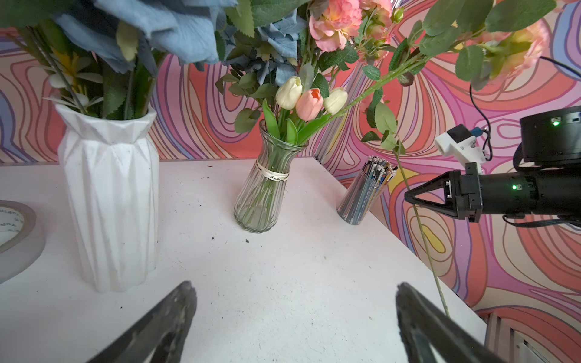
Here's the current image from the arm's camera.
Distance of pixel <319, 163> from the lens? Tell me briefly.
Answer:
Roughly 86.6cm.
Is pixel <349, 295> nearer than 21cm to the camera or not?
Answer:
No.
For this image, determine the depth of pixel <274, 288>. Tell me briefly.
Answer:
The camera is 36.8cm from pixel <274, 288>.
